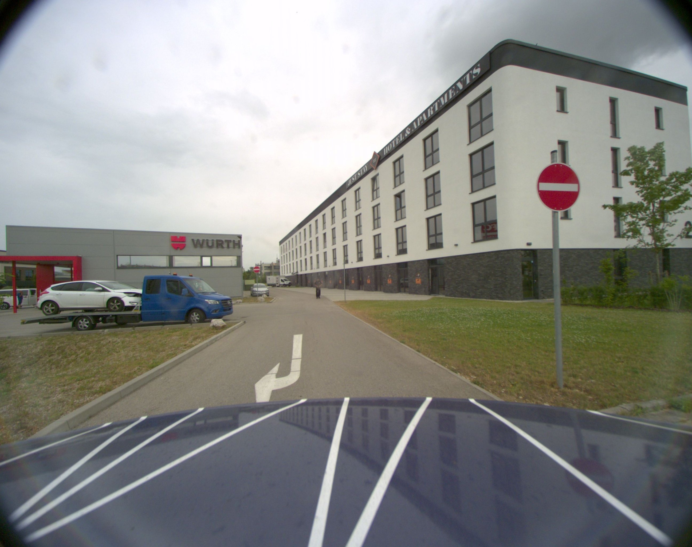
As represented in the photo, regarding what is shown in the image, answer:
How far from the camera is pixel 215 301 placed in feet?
35.0

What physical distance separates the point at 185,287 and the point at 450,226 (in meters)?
16.2

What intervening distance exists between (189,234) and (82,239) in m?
7.65

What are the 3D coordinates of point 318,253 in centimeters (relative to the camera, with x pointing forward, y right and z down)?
(4458, -534, -421)

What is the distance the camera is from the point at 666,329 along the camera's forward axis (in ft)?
20.1

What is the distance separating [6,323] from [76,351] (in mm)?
12596

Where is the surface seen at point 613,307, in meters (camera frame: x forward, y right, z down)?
(9.35, 10.24, 1.20)

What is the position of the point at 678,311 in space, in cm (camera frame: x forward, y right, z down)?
(812, 1107, 118)

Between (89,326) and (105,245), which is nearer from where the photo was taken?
(89,326)

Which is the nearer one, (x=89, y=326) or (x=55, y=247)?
(x=89, y=326)

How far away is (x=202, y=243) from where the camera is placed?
23829 mm

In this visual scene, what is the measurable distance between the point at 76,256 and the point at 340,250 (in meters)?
26.6

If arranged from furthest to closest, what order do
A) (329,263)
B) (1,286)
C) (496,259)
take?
(329,263), (496,259), (1,286)

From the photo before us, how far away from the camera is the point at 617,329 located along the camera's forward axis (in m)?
6.26

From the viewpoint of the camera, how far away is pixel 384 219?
24544 millimetres

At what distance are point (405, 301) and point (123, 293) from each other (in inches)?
583

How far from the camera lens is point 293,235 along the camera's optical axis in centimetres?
6256

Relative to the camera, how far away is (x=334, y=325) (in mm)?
9234

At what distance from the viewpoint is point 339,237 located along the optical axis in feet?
116

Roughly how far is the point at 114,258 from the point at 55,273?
24.2 feet

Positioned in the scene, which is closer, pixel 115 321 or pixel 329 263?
pixel 115 321

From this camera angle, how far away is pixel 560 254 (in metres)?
14.2

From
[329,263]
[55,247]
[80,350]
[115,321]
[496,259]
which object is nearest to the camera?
[80,350]
